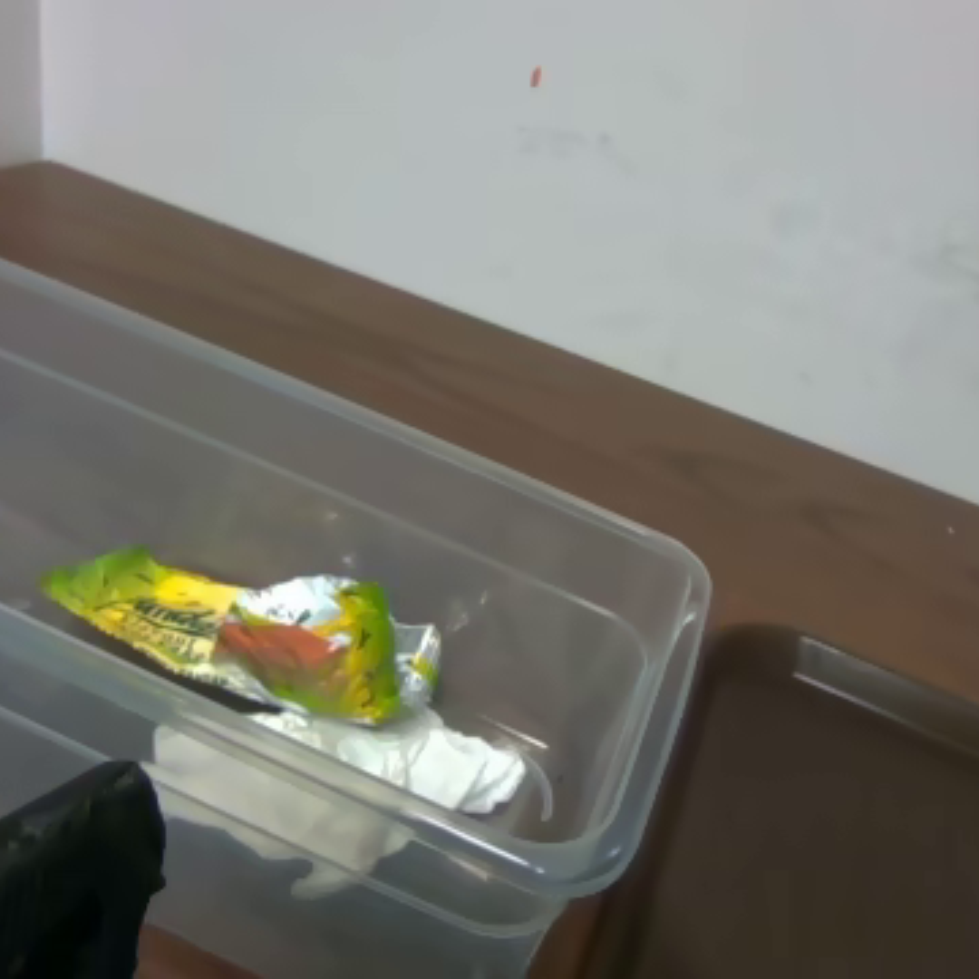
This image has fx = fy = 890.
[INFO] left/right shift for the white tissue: Left: 4.6 centimetres
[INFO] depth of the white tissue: 27.8 centimetres
